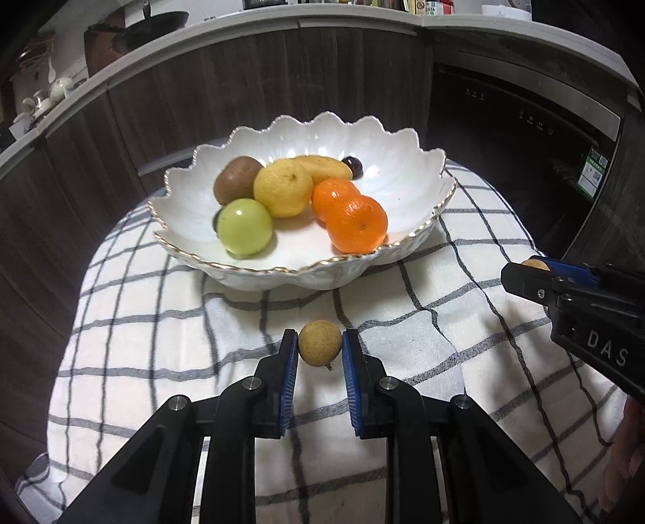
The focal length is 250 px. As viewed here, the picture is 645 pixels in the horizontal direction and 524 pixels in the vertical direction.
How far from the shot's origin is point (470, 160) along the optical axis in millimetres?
543

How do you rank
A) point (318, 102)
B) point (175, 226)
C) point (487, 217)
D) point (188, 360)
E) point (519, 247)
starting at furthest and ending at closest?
point (318, 102)
point (487, 217)
point (519, 247)
point (175, 226)
point (188, 360)

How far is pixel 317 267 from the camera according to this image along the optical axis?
123 mm

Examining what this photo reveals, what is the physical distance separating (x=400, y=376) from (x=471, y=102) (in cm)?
68.3

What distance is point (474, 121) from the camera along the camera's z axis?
1.514 feet

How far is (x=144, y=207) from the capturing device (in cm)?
31.5

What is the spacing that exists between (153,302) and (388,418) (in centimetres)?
22.1

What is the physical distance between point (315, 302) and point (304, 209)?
10.6 centimetres

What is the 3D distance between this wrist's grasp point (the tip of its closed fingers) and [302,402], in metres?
0.046

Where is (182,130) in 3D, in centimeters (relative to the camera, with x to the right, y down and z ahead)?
(-41.6, -43.7, 57.3)

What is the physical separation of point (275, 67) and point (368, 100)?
29.9 centimetres

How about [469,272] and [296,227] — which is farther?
[296,227]

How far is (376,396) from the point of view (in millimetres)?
73

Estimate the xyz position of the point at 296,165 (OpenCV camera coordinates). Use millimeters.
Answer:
(-20, -96, 203)

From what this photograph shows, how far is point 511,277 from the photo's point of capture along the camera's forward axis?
11.9 cm

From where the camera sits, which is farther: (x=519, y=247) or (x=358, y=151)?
(x=358, y=151)

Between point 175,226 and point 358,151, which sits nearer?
point 175,226

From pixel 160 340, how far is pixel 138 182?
77.9 cm

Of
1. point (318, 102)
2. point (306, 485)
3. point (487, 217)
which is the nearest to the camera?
point (306, 485)

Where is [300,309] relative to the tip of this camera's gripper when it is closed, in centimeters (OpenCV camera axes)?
(-1.4, -0.8, 5.4)

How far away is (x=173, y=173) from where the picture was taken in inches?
8.71

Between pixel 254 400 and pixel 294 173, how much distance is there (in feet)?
0.592

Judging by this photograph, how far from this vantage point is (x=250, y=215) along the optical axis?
0.627 feet

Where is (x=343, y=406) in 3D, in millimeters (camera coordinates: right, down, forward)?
(15, 81, 136)

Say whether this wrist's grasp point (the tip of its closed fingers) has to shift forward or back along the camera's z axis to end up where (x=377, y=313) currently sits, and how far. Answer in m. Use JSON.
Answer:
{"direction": "forward", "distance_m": 0.047}

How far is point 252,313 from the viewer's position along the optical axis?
18.4 cm

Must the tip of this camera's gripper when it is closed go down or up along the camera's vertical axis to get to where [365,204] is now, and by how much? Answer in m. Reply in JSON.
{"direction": "up", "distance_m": 0.087}
